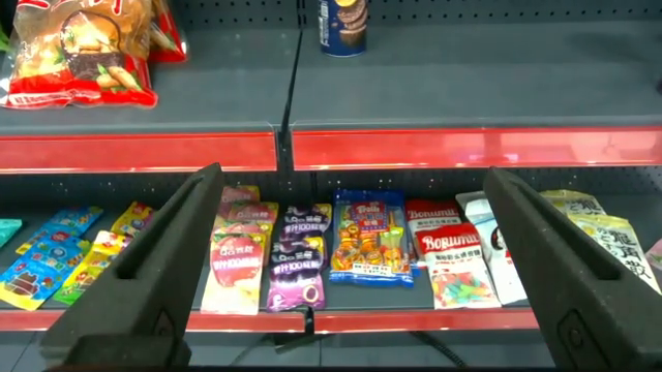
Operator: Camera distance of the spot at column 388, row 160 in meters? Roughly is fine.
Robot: It's about 0.34 m away.
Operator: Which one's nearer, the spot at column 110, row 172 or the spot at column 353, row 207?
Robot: The spot at column 110, row 172 is closer.
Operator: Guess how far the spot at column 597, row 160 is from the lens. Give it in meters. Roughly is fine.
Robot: About 0.35 m.
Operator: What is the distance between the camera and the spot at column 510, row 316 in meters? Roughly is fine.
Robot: Around 0.64 m.
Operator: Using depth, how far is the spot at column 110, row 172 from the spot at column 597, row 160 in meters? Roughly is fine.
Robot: Estimated: 0.51 m.
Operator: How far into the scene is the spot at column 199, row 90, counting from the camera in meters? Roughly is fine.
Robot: I'd estimate 0.41 m.
